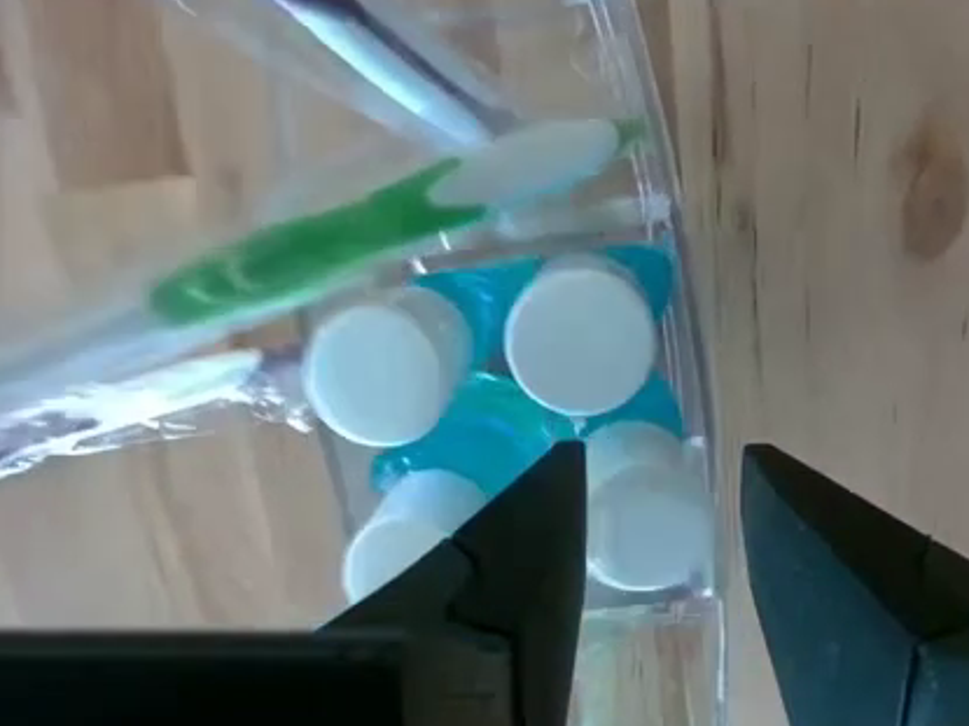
> Can you tell whether the white cap @ 580,325 is broader than 1 cm?
1) Yes
2) No
1
> Identify the one closer to the camera: the white cap @ 580,325 or the toothbrush @ 346,15.
1) the white cap
2) the toothbrush
1
